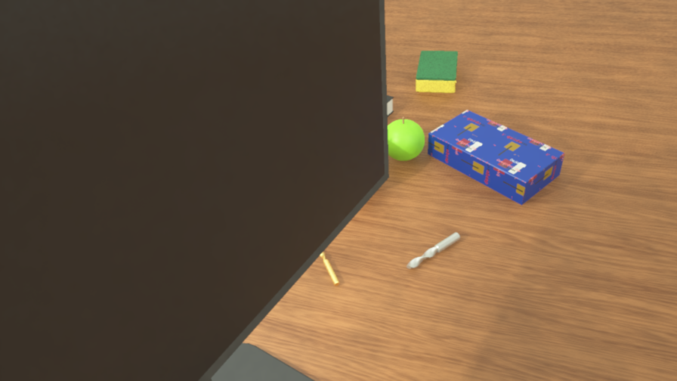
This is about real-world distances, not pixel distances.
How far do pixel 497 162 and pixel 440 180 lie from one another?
0.081 m

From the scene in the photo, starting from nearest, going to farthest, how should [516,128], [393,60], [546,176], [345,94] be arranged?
[345,94] < [546,176] < [516,128] < [393,60]

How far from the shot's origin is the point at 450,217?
0.658m

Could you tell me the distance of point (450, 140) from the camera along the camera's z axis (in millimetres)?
719

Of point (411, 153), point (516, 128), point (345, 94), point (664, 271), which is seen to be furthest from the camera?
point (516, 128)

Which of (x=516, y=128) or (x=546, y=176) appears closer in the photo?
(x=546, y=176)

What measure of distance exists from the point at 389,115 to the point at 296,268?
1.598 feet

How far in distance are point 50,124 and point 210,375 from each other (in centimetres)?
22.0

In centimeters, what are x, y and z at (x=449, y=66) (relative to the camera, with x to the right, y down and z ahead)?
(19.3, -21.5, 90.2)

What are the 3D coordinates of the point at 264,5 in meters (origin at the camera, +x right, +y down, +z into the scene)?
(-0.042, -0.105, 0.295)

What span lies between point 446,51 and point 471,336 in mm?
586

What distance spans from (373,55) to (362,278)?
0.274 metres

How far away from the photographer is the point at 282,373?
0.498m

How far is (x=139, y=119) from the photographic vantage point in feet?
0.812

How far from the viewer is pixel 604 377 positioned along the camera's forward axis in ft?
1.573

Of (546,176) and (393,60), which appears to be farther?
(393,60)

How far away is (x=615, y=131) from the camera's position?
0.769 m

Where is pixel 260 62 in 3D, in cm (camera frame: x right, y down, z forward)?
(-4.6, -7.6, 30.7)

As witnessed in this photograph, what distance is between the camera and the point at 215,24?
269 mm

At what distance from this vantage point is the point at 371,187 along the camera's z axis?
0.491m

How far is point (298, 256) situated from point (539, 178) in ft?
1.257

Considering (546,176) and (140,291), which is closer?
(140,291)

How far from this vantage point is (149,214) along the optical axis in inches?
10.65
